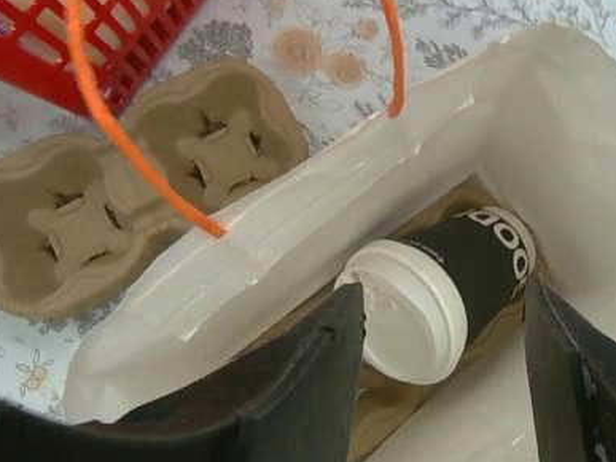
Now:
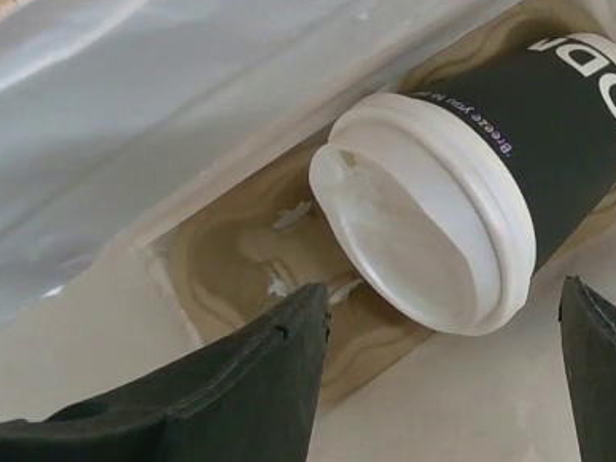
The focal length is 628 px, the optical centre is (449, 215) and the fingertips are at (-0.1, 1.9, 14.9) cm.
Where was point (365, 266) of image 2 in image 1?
[370, 353]
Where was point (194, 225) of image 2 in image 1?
[268, 335]
